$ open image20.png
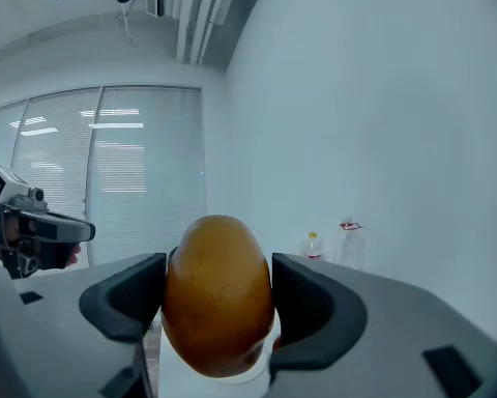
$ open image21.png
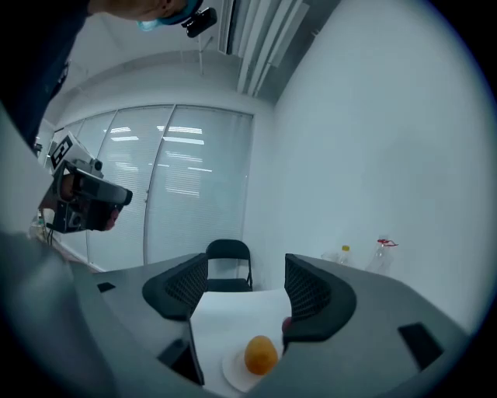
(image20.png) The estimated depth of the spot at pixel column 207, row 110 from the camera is 1495 mm.
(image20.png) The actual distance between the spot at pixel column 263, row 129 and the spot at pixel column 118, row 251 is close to 1602 mm.
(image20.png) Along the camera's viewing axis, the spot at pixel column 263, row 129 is 955 mm out.
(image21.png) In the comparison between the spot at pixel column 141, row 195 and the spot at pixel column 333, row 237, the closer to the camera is the spot at pixel column 333, row 237.
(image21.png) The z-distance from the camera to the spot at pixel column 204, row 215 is 1267 mm.
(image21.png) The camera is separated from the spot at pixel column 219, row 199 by 1319 mm.
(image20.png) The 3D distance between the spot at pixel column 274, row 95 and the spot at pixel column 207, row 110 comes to 993 mm.
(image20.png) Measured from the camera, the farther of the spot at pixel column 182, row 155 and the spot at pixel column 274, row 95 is the spot at pixel column 182, row 155.
